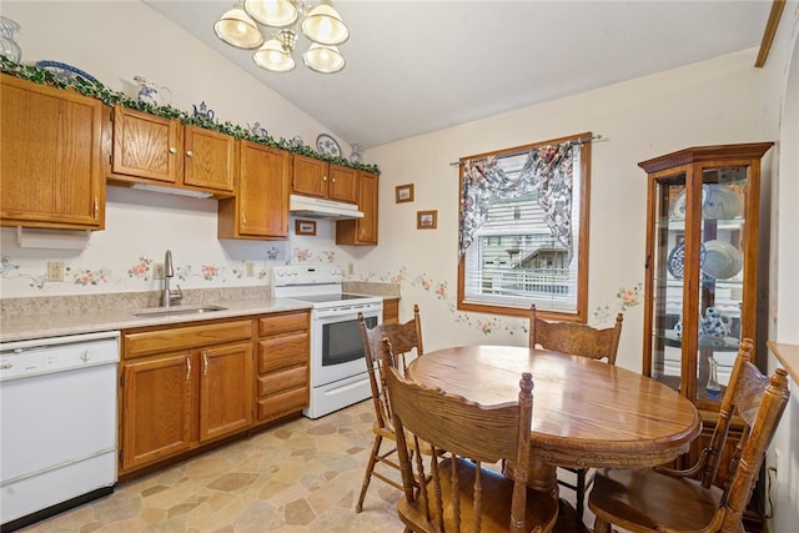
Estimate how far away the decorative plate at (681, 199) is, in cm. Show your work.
Endpoints: (670, 211), (711, 190)
True size ≈ 25.7 cm
Size in pixels = √((711 - 670)² + (211 - 190)²) = 46 px
Focal length ≈ 370 px
Distance = focal length · true size / size in pixels = 370 · 25.7 / 46 = 206.7 cm
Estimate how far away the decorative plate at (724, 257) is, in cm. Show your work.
Endpoints: (701, 259), (742, 259)
True size ≈ 22.5 cm
Size in pixels = 742 - 701 = 41 px
Distance = focal length · true size / size in pixels = 370 · 22.5 / 41 = 203.0 cm
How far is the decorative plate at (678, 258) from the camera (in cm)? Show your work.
Endpoints: (666, 261), (705, 261)
True size ≈ 22.1 cm
Size in pixels = 705 - 666 = 39 px
Distance = focal length · true size / size in pixels = 370 · 22.1 / 39 = 209.7 cm
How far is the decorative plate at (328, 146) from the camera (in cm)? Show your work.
Endpoints: (315, 139), (342, 151)
True size ≈ 28.7 cm
Size in pixels = √((342 - 315)² + (151 - 139)²) = 30 px
Distance = focal length · true size / size in pixels = 370 · 28.7 / 30 = 354.0 cm
